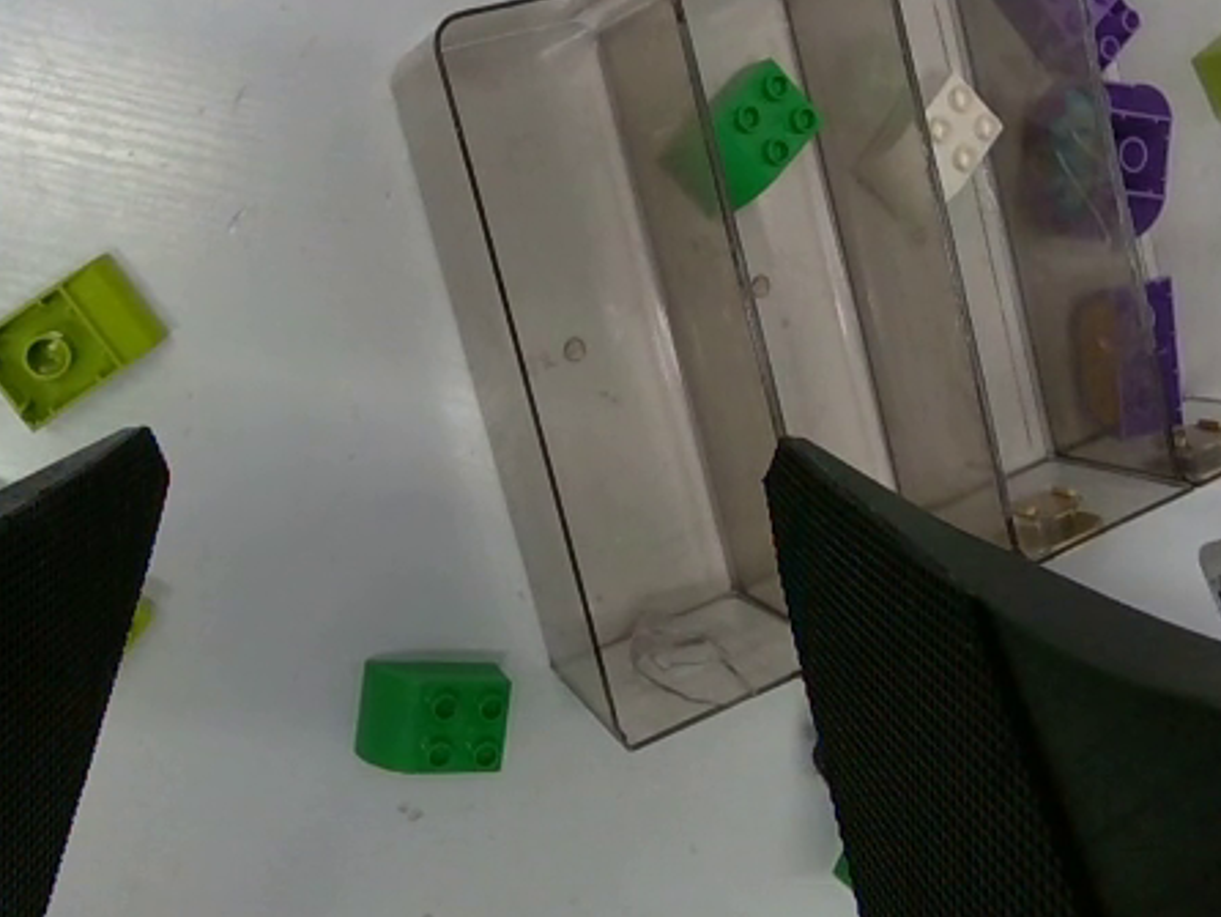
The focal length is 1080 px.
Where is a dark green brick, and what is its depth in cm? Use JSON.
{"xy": [439, 713], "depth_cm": 35.2}
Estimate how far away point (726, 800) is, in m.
0.410
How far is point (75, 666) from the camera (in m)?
0.121
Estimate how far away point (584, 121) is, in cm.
38.0
